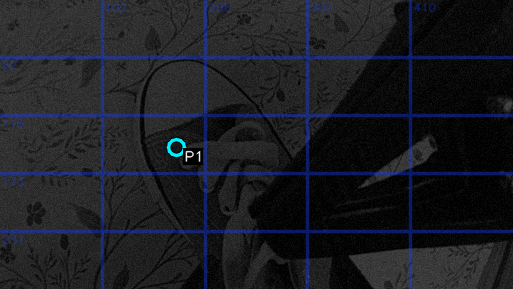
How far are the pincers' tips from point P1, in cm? approx. 8.7 cm
